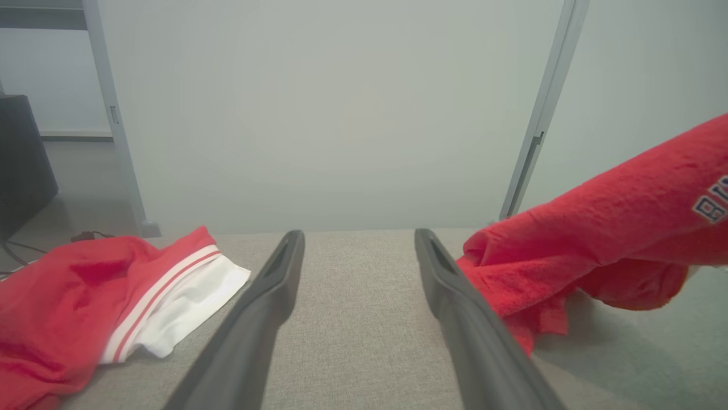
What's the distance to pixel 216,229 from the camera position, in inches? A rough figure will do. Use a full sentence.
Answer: The distance from the camera to pixel 216,229 is 27 inches.
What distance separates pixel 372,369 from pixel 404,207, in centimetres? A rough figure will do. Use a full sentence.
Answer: The vector from pixel 372,369 to pixel 404,207 has a length of 58 centimetres.
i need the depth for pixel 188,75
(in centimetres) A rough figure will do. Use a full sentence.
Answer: In this image, the depth of pixel 188,75 is roughly 55 centimetres.
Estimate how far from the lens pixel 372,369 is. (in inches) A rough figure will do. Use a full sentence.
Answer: The range from the camera to pixel 372,369 is 9 inches.
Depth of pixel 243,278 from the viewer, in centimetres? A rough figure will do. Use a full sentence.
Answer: The camera is separated from pixel 243,278 by 29 centimetres.
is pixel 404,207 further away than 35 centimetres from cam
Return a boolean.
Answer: true
